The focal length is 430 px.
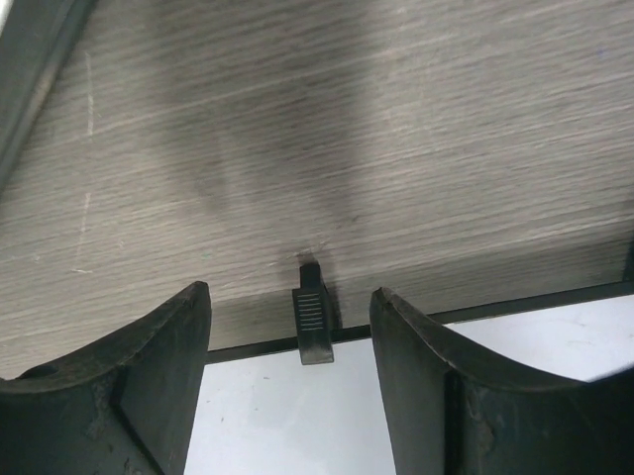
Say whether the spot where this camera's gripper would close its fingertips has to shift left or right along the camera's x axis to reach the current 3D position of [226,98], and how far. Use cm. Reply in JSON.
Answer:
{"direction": "left", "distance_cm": 2.0}

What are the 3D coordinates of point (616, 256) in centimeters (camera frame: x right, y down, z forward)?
(13.2, 0.9, 19.3)

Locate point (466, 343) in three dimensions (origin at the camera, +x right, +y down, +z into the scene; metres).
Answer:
(0.032, 0.023, 0.093)

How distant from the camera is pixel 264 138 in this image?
5.82 inches

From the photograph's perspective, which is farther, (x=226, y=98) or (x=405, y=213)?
(x=405, y=213)

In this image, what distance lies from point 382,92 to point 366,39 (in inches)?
0.70

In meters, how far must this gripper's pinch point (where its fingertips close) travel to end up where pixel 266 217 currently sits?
0.04

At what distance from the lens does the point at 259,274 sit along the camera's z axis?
188mm

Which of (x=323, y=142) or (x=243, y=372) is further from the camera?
(x=243, y=372)

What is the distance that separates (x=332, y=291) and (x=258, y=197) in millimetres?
61

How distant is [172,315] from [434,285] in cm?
12.8

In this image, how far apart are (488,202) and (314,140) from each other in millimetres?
74

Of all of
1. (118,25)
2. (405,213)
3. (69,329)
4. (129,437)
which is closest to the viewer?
(129,437)

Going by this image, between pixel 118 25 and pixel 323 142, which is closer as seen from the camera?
pixel 118 25

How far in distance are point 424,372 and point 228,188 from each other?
10.2 cm

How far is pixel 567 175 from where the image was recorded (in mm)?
165

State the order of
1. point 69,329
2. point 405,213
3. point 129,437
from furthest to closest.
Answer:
1. point 69,329
2. point 405,213
3. point 129,437

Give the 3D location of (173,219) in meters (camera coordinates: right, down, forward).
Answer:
(-0.057, -0.007, 0.167)

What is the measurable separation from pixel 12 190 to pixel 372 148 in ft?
0.44

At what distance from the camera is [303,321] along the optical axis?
17.0 cm

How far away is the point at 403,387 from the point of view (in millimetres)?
103

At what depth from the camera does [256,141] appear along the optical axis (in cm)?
14.8

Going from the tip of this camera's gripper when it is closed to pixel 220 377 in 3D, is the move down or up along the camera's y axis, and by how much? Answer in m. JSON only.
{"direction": "down", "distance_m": 0.041}

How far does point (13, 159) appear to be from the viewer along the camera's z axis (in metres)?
0.13

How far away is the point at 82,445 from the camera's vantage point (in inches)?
2.36

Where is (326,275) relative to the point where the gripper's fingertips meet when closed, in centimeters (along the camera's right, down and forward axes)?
(1.4, -0.3, 4.3)

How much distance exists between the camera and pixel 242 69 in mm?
133
